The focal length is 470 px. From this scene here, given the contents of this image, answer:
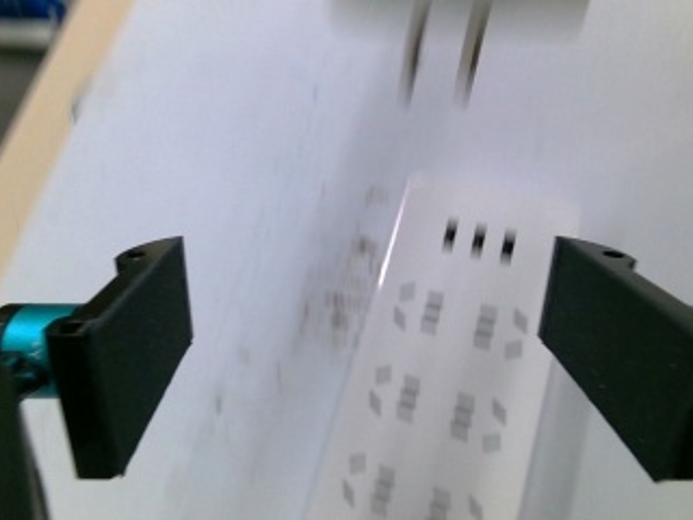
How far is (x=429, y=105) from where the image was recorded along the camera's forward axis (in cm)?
31.6

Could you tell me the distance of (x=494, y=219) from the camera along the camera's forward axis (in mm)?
277

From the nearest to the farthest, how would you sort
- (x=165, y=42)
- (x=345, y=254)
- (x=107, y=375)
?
(x=107, y=375)
(x=345, y=254)
(x=165, y=42)

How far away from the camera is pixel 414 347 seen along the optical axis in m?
0.232

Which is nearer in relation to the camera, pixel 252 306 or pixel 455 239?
pixel 455 239

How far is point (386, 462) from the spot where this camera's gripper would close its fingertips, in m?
0.133

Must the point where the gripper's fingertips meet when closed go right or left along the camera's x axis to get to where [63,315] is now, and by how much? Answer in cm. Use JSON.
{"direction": "left", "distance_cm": 5.3}

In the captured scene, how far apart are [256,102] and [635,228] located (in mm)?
263

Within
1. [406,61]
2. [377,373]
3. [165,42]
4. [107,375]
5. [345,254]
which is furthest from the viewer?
[165,42]

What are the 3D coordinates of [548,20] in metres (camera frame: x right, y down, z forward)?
(0.135, -0.160, 0.319)

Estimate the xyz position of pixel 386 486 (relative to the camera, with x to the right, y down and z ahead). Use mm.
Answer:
(18, 102, 212)

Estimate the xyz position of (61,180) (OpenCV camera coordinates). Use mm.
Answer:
(-232, -65, 371)

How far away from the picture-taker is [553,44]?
31.1 centimetres

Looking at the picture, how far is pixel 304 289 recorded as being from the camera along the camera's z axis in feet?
0.945

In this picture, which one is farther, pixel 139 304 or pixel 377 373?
pixel 377 373

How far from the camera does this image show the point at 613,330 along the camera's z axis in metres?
0.088

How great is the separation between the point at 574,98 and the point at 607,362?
253 mm

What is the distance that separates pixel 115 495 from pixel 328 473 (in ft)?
0.458

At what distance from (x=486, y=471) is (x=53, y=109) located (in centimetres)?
44.7

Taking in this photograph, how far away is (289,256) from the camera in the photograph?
0.980ft

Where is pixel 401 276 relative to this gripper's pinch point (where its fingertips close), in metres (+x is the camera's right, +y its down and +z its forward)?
(0.024, 0.001, 0.132)

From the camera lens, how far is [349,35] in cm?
35.5

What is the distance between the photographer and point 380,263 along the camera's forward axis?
11.15 inches

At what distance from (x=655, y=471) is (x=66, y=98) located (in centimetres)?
48.5

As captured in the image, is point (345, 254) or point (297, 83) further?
point (297, 83)

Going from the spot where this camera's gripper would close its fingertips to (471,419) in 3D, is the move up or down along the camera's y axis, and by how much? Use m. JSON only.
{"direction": "down", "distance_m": 0.064}

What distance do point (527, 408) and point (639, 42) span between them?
0.241 meters
